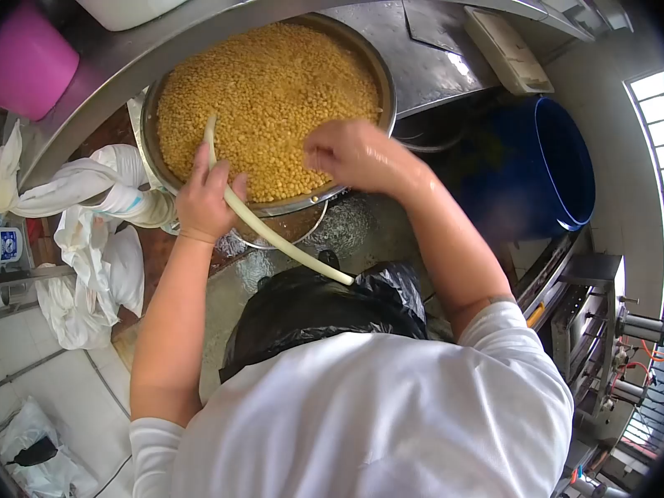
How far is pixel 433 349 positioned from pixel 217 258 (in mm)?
1184

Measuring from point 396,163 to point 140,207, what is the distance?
0.409 metres

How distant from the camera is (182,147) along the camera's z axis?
0.381 metres

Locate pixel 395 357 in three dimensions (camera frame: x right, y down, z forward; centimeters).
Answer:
(6.1, 10.3, 22.3)

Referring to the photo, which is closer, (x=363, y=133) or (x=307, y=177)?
(x=363, y=133)

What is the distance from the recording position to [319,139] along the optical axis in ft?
0.960

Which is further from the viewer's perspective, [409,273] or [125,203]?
[409,273]

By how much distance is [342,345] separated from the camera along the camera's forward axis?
261 millimetres

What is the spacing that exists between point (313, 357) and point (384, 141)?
0.817 ft

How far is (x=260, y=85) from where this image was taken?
39.5 cm

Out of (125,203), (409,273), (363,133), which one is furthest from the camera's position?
(409,273)

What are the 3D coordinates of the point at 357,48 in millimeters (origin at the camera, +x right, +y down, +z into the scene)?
(58, -429, 420)

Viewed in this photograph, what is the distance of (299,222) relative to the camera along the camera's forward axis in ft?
2.937

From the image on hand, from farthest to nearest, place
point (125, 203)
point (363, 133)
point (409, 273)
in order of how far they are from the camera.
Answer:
point (409, 273), point (125, 203), point (363, 133)

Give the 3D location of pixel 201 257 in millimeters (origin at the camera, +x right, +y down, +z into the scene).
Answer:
(-196, 12, 350)

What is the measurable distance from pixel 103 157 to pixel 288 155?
1.138 meters

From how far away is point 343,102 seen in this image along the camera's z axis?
42.3 centimetres

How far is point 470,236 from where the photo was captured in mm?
295

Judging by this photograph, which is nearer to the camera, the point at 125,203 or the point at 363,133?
the point at 363,133

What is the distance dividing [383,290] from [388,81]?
0.419m

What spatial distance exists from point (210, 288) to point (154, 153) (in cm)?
110.8

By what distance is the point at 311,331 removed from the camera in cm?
29.6

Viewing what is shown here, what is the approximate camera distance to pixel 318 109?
0.412 meters
